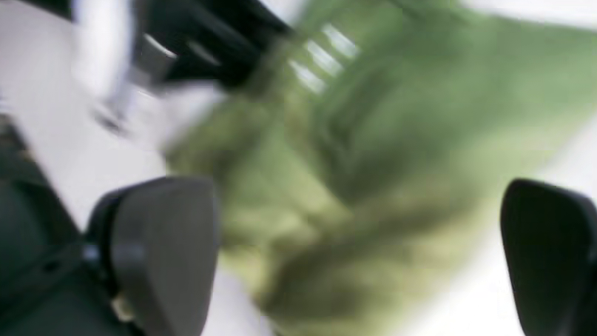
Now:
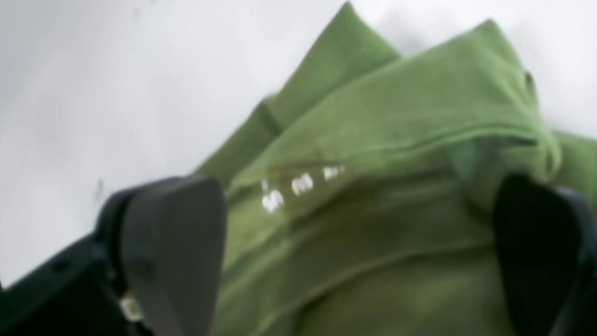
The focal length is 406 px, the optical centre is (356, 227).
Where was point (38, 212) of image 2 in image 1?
[94, 134]
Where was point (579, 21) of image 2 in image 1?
out of view
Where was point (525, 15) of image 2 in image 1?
out of view
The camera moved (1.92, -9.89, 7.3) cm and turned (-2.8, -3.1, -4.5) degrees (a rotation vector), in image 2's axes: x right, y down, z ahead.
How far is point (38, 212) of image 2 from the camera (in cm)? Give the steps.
Same point in image 1: (94, 134)
Lens distortion: small
Without the rotation = (94, 134) rotated by (2.8, 3.1, 4.5) degrees = (129, 97)
Disparity in y = 97 - 212 = -115 px
Pixels from centre = 97 - 227 = -130 px
Depth = (focal length × move down - pixels from centre × move ahead) / disparity = (406 × (-9.89) - (-130) × 7.3) / (-115) = (-4015.34 - (-949)) / (-115) = -3066.34 / (-115) = 26.7 cm
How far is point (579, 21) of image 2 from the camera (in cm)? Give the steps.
Same point in image 1: out of view, so can't triangulate
Depth ≈ 15.5 cm
